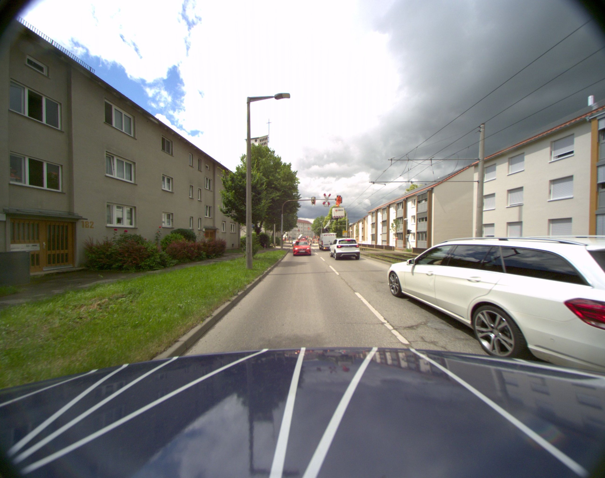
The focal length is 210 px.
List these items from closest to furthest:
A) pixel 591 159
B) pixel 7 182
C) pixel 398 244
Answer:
pixel 7 182
pixel 591 159
pixel 398 244

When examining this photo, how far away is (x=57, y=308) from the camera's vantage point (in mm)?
4356

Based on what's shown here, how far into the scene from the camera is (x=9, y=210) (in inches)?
301

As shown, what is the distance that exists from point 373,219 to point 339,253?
39.9 meters

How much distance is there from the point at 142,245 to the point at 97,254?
1698mm

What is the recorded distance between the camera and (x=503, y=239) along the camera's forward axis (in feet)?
58.6

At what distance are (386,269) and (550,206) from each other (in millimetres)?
13462

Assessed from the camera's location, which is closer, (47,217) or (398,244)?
(47,217)

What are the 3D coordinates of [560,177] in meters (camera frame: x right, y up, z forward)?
(16.77, 4.15, 13.89)

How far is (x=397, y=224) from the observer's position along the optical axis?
108 feet

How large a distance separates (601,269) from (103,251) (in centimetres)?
1400

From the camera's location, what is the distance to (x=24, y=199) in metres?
8.01

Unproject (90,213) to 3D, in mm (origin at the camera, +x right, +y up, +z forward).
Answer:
(-10085, 1323, 10061)

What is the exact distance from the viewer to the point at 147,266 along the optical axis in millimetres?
9795

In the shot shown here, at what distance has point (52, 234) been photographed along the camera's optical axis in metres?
8.73

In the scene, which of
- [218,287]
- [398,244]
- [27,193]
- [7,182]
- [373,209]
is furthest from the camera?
[373,209]

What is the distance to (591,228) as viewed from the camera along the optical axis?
11.9m

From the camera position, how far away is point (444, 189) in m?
27.2

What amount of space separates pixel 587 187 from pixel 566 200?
1143mm

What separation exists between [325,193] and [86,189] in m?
18.4

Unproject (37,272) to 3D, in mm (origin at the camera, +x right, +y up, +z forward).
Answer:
(-10377, -1217, 8271)

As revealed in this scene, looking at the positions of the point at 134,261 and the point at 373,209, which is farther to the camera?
the point at 373,209

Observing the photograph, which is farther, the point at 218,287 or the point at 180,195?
the point at 180,195
